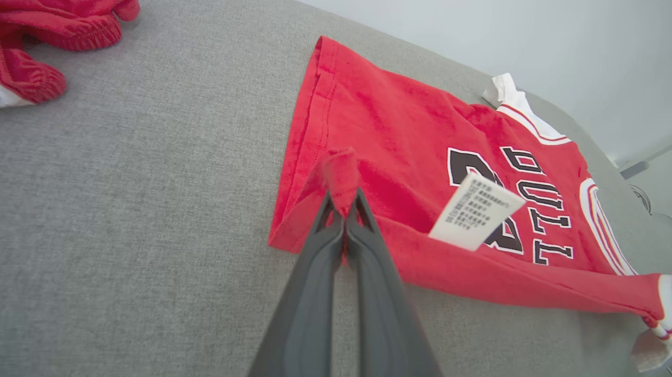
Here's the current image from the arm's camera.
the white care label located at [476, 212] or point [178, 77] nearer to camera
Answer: white care label located at [476, 212]
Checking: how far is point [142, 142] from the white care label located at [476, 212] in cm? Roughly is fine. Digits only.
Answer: 19
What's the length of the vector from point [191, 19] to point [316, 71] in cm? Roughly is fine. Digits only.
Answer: 12
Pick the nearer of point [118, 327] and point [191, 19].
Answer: point [118, 327]
